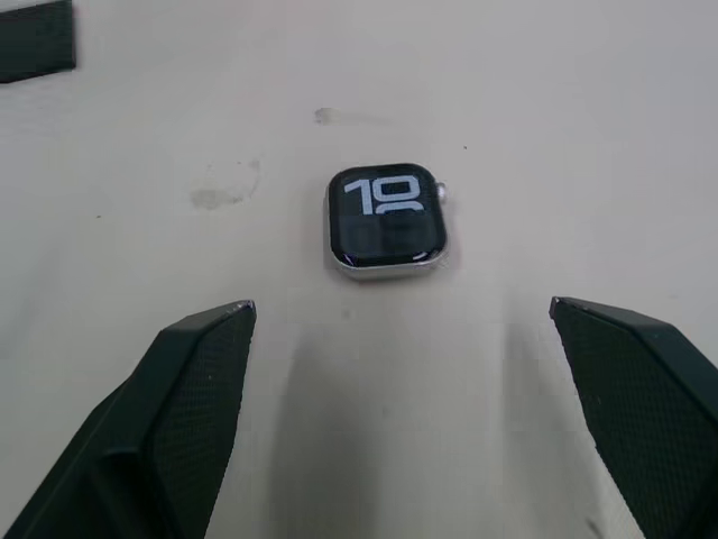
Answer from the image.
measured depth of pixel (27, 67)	19.7 centimetres.
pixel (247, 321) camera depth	9.9 centimetres.
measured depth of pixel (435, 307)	13.3 centimetres.
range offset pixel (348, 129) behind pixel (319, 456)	6.1 centimetres.
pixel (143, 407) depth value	6.1 centimetres.
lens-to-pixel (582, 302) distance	9.6 centimetres.
